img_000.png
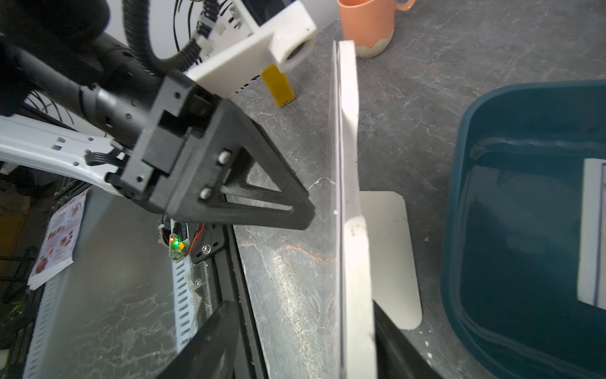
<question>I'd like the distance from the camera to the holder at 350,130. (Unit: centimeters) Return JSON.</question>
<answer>{"answer_cm": 9.3}</answer>
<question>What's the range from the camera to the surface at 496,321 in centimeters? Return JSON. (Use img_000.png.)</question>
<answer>{"answer_cm": 19.9}</answer>
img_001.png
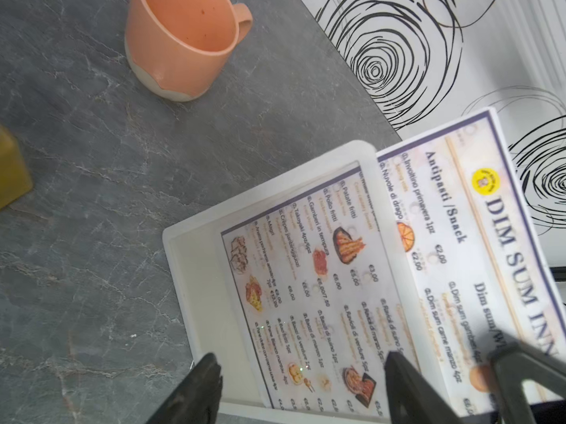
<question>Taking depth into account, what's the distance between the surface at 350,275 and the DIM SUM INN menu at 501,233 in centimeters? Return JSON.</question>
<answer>{"answer_cm": 8.0}</answer>
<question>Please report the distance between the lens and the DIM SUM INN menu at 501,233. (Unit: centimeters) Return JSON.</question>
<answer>{"answer_cm": 12.5}</answer>
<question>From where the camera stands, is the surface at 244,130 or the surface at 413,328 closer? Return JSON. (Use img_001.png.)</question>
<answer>{"answer": "surface at 413,328"}</answer>
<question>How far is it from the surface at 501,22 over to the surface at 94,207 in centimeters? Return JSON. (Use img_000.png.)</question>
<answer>{"answer_cm": 92.4}</answer>
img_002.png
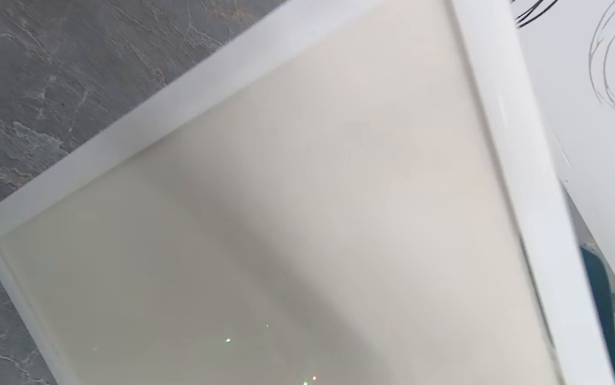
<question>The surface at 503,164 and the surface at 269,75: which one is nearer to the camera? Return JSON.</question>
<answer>{"answer": "surface at 503,164"}</answer>
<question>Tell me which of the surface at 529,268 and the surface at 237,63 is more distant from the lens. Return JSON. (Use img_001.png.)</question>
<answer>{"answer": "surface at 237,63"}</answer>
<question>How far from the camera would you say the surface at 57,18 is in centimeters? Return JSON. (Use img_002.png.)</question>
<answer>{"answer_cm": 24.8}</answer>
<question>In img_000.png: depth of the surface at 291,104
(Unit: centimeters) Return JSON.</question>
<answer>{"answer_cm": 43.3}</answer>
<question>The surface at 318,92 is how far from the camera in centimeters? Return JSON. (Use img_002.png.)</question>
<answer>{"answer_cm": 11.5}</answer>
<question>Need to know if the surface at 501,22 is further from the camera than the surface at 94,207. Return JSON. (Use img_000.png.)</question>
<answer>{"answer": false}</answer>
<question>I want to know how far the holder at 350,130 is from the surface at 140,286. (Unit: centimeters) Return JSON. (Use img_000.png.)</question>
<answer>{"answer_cm": 46.4}</answer>
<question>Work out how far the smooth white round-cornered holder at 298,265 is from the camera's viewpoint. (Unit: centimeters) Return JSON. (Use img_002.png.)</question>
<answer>{"answer_cm": 12.9}</answer>
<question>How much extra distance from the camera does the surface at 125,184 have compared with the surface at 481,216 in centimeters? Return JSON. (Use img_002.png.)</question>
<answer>{"answer_cm": 5.3}</answer>
